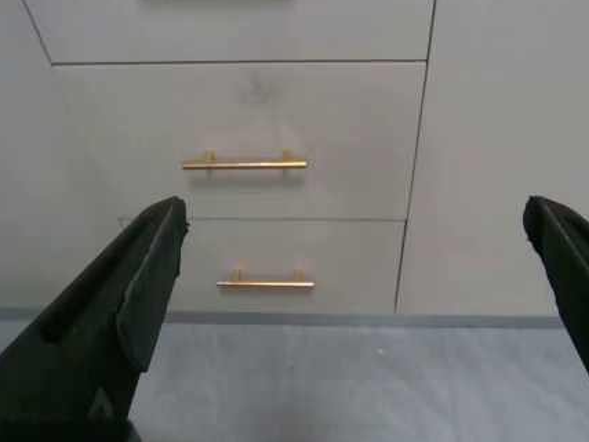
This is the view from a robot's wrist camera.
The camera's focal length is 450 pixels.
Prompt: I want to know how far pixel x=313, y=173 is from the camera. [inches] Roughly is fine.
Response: 22 inches

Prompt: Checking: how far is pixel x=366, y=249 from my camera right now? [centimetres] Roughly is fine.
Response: 66 centimetres

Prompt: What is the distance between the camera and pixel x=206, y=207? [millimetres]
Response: 626 millimetres

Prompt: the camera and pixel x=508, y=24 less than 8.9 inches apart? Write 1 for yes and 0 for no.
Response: 0

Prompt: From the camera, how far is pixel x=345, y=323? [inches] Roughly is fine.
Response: 31 inches

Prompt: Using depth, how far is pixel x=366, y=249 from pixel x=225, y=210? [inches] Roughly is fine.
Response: 8 inches

